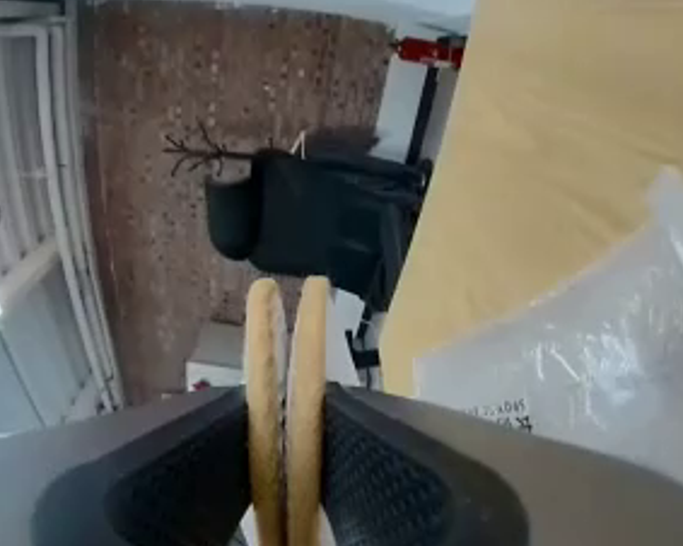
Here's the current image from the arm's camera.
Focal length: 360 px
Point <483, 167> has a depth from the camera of 0.33m.
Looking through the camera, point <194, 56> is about 2.00m away.
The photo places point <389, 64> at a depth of 2.16m.
